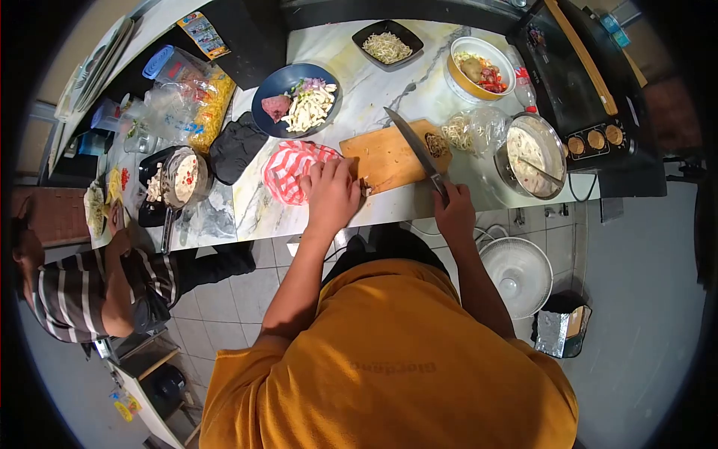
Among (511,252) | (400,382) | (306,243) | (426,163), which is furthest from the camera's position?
(511,252)

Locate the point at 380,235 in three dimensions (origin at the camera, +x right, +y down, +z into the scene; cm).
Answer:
(10.4, 2.5, 133.5)

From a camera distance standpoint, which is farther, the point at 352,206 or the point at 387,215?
the point at 387,215

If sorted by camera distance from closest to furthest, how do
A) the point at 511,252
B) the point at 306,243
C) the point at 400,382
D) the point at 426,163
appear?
the point at 400,382, the point at 306,243, the point at 426,163, the point at 511,252

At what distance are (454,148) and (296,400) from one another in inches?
21.57

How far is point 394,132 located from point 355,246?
1.027 meters

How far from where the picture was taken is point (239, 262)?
4.216 feet

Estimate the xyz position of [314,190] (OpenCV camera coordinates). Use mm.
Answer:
(-84, -72, 392)

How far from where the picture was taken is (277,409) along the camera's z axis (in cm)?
15.1

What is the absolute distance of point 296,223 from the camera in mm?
500

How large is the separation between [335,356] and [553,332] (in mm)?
1894

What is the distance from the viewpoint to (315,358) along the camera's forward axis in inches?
8.41

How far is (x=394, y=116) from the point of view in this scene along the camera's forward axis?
0.468m

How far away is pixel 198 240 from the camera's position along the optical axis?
502mm

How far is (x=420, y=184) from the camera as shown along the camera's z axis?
0.485 m

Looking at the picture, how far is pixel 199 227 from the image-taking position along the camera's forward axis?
19.63 inches

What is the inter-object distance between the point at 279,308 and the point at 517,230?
1636 millimetres

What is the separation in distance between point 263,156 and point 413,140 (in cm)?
34.6

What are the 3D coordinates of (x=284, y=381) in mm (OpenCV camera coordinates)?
(-77, 149, 183)

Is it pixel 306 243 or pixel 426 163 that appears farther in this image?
pixel 426 163

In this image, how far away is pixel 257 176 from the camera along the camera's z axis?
1.597 feet

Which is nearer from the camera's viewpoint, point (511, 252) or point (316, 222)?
point (316, 222)

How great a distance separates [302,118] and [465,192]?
37.7 cm
